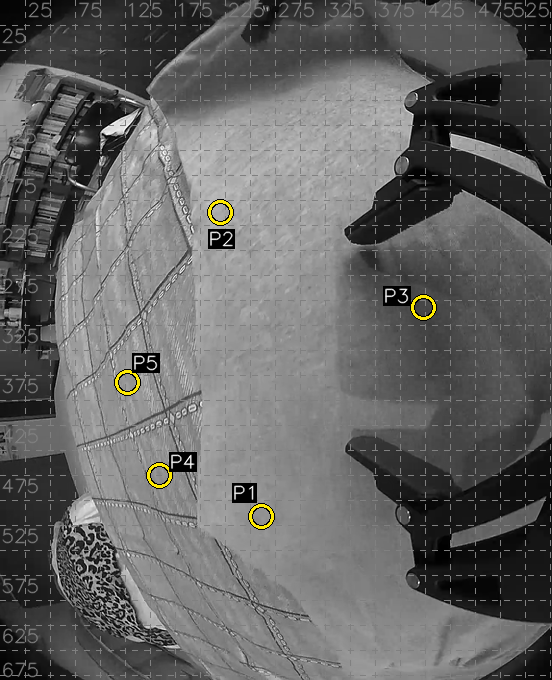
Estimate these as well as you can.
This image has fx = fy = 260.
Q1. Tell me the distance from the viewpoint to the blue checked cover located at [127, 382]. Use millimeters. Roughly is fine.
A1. Around 325 mm

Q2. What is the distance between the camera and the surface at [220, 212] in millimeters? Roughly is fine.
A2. Around 170 mm

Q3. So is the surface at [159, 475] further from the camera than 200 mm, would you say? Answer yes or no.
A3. Yes

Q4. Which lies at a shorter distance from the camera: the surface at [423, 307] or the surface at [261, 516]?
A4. The surface at [423, 307]

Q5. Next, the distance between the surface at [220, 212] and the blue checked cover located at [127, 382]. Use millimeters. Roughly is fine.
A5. Around 276 mm

